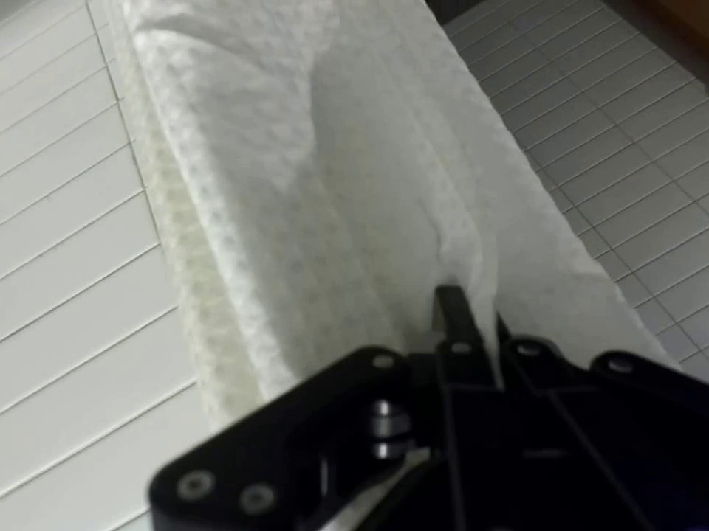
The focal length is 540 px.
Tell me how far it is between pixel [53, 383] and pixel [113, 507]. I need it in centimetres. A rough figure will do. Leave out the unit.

14

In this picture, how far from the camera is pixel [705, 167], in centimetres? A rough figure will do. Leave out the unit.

139

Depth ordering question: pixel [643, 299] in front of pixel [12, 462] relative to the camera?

No

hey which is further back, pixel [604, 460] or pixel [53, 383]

pixel [53, 383]

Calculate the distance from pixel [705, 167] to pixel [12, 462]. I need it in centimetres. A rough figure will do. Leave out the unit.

157

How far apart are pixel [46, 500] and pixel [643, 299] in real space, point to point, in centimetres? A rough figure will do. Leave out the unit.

127

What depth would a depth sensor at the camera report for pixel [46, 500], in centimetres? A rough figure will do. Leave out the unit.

47

